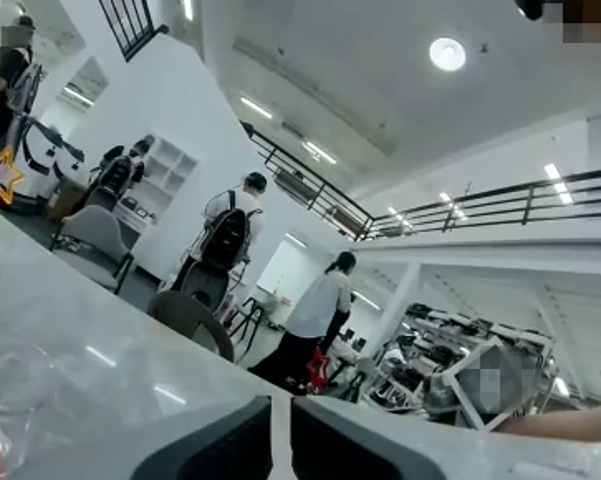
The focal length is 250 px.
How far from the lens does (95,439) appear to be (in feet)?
0.50

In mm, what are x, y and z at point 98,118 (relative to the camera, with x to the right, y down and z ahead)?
(-3111, -2040, 3106)

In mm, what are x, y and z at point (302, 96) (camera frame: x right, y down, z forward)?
(90, -4061, 6717)

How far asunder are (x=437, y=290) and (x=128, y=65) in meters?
6.94

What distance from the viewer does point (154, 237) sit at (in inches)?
129.38

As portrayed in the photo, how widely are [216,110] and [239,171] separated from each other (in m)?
1.12

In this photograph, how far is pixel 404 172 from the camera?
6211 mm

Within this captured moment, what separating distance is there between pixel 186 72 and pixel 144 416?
489.2cm

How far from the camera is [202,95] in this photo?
3695mm

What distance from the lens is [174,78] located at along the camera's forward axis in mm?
3553

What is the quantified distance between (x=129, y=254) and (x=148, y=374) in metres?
1.47

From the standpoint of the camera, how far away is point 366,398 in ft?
9.93

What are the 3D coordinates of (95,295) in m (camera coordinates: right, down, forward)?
(-0.449, 0.110, 0.436)

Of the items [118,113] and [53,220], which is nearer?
[53,220]

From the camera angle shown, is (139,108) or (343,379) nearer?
(343,379)

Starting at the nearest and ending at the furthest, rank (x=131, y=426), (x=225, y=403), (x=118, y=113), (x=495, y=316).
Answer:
(x=131, y=426) < (x=225, y=403) < (x=118, y=113) < (x=495, y=316)

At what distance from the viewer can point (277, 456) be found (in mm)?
315

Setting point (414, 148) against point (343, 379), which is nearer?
point (343, 379)

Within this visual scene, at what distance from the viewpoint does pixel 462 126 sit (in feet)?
15.29

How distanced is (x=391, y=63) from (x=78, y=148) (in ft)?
19.37

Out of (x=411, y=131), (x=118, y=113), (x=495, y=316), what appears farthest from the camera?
(x=411, y=131)

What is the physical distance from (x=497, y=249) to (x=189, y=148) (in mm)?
4352

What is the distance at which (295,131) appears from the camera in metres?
8.08
